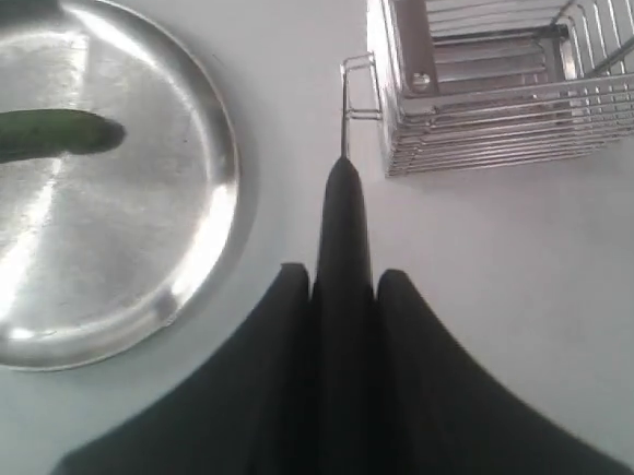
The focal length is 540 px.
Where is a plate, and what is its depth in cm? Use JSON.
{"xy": [115, 234], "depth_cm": 39.9}
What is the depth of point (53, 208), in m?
0.402
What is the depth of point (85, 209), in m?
0.401
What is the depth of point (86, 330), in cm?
38.9
